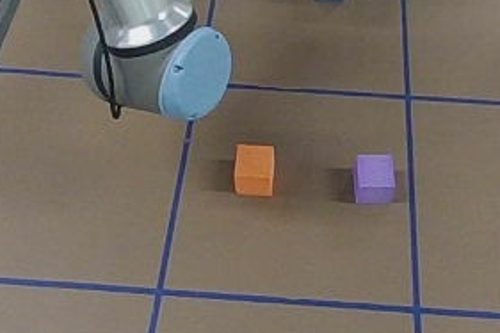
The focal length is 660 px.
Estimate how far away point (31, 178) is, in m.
1.132
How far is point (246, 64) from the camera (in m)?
1.273
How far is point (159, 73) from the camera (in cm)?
77.7
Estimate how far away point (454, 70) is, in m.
1.271
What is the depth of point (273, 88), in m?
1.245
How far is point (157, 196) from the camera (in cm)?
111.5
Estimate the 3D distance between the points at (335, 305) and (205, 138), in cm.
37.4
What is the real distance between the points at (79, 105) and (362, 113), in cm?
52.5
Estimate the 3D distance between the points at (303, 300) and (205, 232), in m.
0.195
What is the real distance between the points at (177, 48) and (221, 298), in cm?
43.7
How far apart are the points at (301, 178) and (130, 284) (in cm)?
32.7
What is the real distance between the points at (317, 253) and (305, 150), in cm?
19.4
